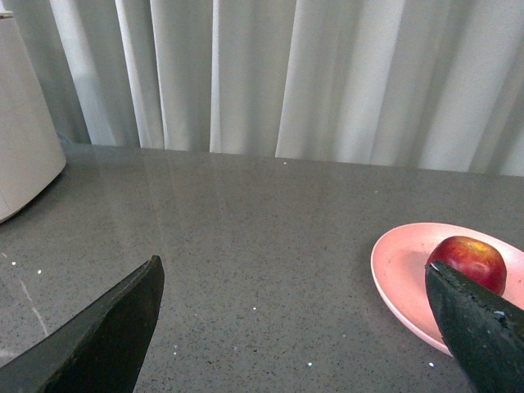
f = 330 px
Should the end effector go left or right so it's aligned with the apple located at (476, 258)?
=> right
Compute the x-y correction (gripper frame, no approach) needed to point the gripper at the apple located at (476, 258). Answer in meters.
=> right by 0.228 m / down by 0.164 m
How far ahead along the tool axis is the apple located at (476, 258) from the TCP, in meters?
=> 0.201 m
